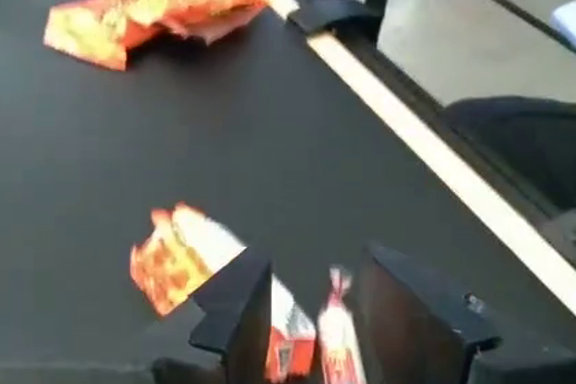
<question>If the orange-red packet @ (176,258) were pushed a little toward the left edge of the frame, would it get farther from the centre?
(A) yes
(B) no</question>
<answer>A</answer>
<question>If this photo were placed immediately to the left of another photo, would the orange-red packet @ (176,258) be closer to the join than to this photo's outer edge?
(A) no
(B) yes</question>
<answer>A</answer>
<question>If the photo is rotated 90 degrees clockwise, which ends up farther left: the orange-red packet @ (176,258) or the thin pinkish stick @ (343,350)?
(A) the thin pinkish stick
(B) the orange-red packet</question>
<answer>A</answer>
